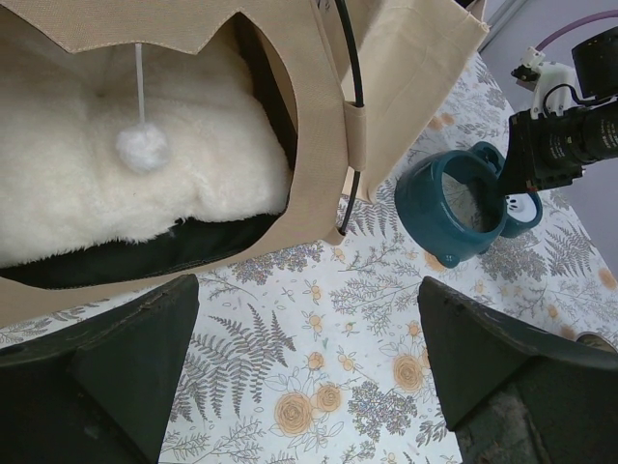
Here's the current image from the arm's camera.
[INFO] the tent @ 291,41 horizontal side vs hand: Left
[INFO] lateral move to align with the dangling pom-pom @ 142,147: Left 12.8 cm
[INFO] remaining end effector advance to the dangling pom-pom @ 142,147: 15.5 cm
